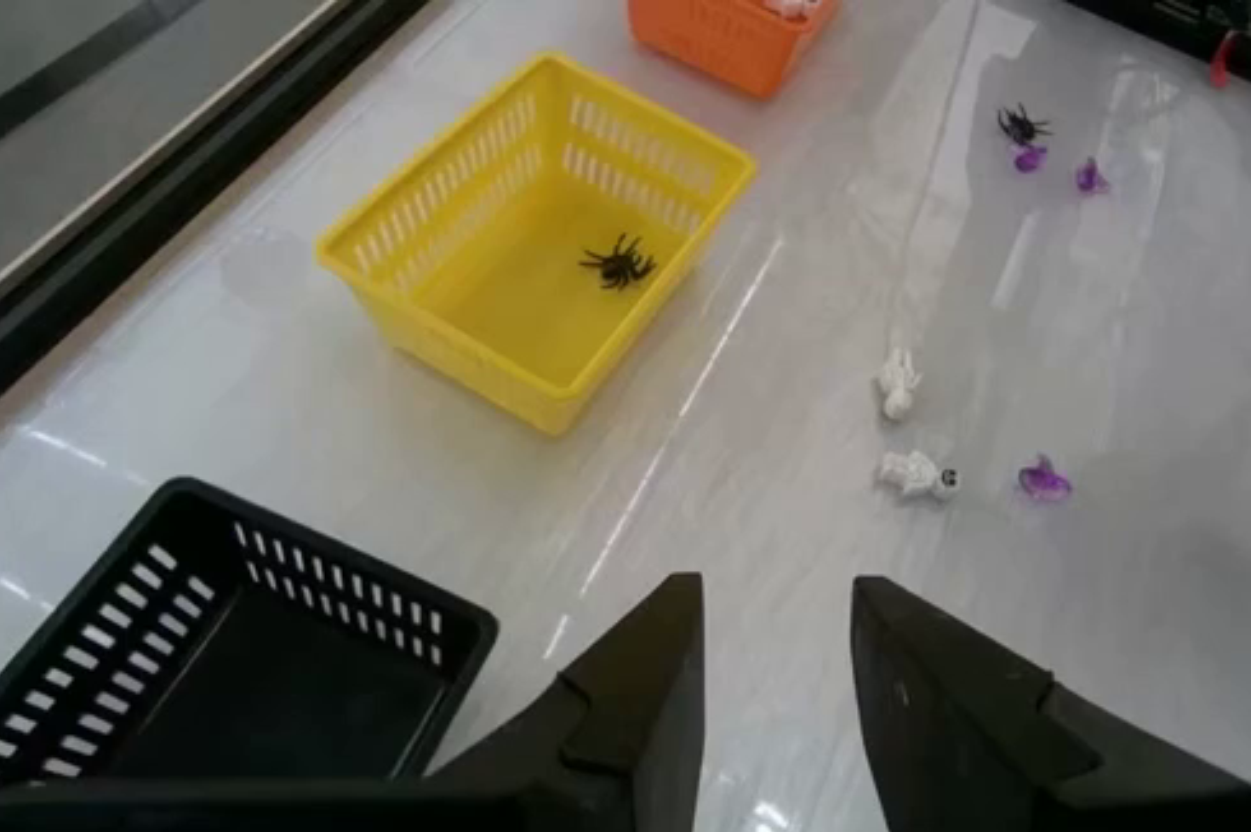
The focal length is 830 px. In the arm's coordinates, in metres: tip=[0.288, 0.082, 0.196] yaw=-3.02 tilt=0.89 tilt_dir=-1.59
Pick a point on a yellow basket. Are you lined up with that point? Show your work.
Yellow basket: at (483, 358)
Where the gripper would land if lowered vertically: (635, 820)
Error right in the picture: about -0.066 m
Error up in the picture: about 0.143 m
Picture right, in the arm's axes = (cos(yaw), sin(yaw)) = (cos(-3.02), sin(-3.02)) = (-0.993, -0.121)
Picture up, in the arm's axes = (-sin(yaw), cos(yaw)) = (0.121, -0.993)
Move = error right * picture right + error up * picture up = -0.066 * (-0.993, -0.121) + 0.143 * (0.121, -0.993) = (0.083, -0.134) m
Goal = tip + move = (0.288, 0.082) + (0.083, -0.134) = (0.371, -0.052) m
Distance to move = sqrt(0.083^2 + (-0.134)^2) = 0.158 m
Lined up (within 0.02 m)? 0.158 >= 0.02, so no
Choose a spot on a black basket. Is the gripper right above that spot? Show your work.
Black basket: at (187, 669)
Where the gripper would land if lowered vertically: (635, 820)
Error right in the picture: about -0.151 m
Error up in the picture: about 0.042 m
Picture right, in the arm's axes = (cos(yaw), sin(yaw)) = (cos(-3.02), sin(-3.02)) = (-0.993, -0.121)
Picture up, in the arm's axes = (-sin(yaw), cos(yaw)) = (0.121, -0.993)
Move = error right * picture right + error up * picture up = -0.151 * (-0.993, -0.121) + 0.042 * (0.121, -0.993) = (0.155, -0.023) m
Goal = tip + move = (0.288, 0.082) + (0.155, -0.023) = (0.443, 0.059) m
Distance to move = sqrt(0.155^2 + (-0.023)^2) = 0.157 m
Lined up (within 0.02 m)? 0.157 >= 0.02, so no
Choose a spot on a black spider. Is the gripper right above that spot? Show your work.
Black spider: at (619, 261)
Where the gripper would land if lowered vertically: (635, 820)
Error right in the picture: about -0.019 m
Error up in the picture: about 0.237 m
Picture right, in the arm's axes = (cos(yaw), sin(yaw)) = (cos(-3.02), sin(-3.02)) = (-0.993, -0.121)
Picture up, in the arm's axes = (-sin(yaw), cos(yaw)) = (0.121, -0.993)
Move = error right * picture right + error up * picture up = -0.019 * (-0.993, -0.121) + 0.237 * (0.121, -0.993) = (0.048, -0.233) m
Goal = tip + move = (0.288, 0.082) + (0.048, -0.233) = (0.336, -0.151) m
Distance to move = sqrt(0.048^2 + (-0.233)^2) = 0.238 m
Lined up (within 0.02 m)? 0.238 >= 0.02, so no
